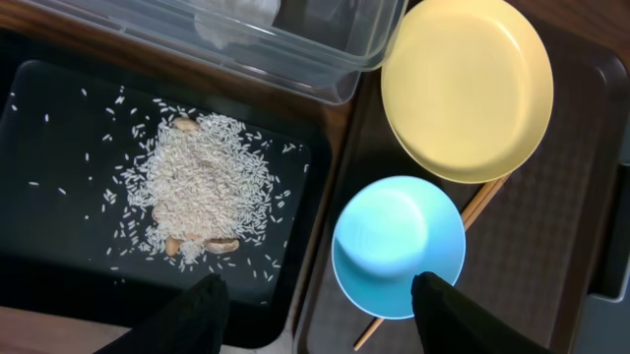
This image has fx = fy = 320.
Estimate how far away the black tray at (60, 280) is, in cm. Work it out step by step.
Real size ≈ 19.5 cm
Edges: (107, 322), (168, 85)
Apparent size = √((168 − 107)² + (322 − 85)²) = 245 px
Distance from the camera = focal length × real size / apparent size = 320 × 19.5 / 245 = 25.5 cm
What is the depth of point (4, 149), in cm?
25.2
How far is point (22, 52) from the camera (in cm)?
25.0
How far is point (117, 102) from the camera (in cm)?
26.7
